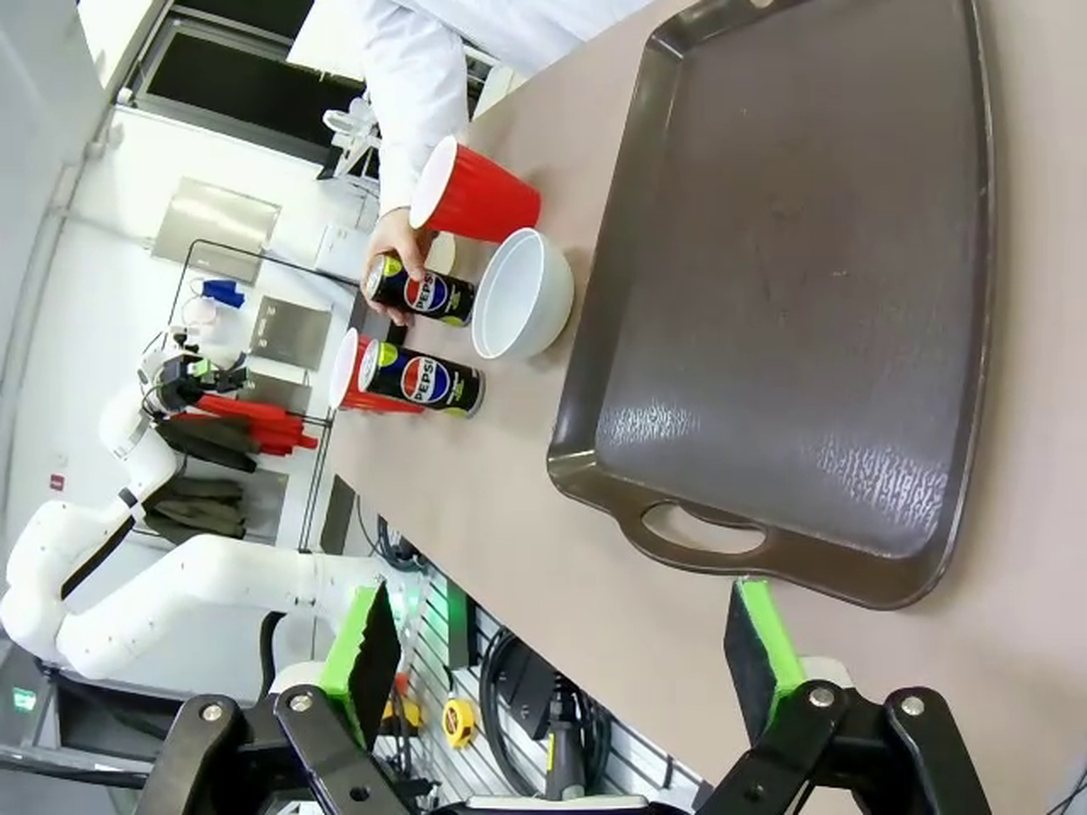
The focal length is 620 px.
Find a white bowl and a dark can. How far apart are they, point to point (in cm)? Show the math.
White bowl: pixel (518, 281), depth ≈ 53.5 cm
Dark can: pixel (394, 372), depth ≈ 56.1 cm
Difference in the image plane ≈ 14.1 cm
Depth difference = 56.1 - 53.5 = 2.6 cm
Distance = sqrt(difference in the image plane^2 + depth difference^2) = sqrt(14.1^2 + 2.6^2) = 14.3 cm
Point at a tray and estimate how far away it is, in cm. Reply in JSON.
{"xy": [775, 377], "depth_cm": 31.0}
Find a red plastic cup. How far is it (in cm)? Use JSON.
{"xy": [466, 196], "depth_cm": 54.5}
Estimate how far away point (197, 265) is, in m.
3.857
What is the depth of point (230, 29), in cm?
376.0
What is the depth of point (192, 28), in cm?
360.0
